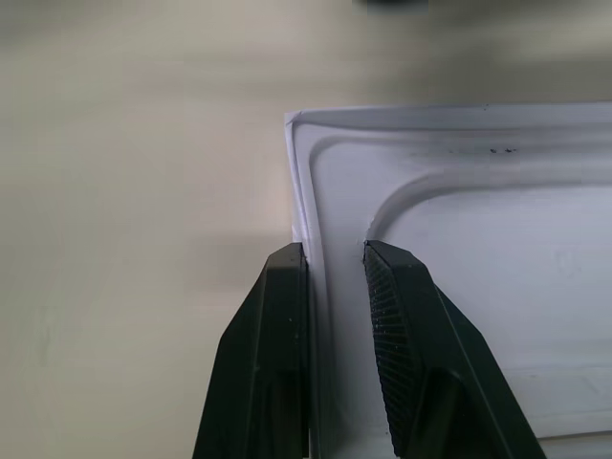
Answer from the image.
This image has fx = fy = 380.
Depth of the surface at (555, 210) from the viewer? Use a full sentence.
Seen from the camera, the surface at (555, 210) lies at a depth of 110 mm.
Which one is more in the foreground, the surface at (239, 244) or the surface at (232, 322)? Use a full sentence.
In this photo, of the surface at (239, 244) and the surface at (232, 322), the one closer to the camera is the surface at (232, 322).
which of the surface at (237, 343) and the surface at (317, 195) does the camera see from farther away
Use a full sentence.
Checking the surface at (237, 343) against the surface at (317, 195), the farther from the camera turns out to be the surface at (317, 195).
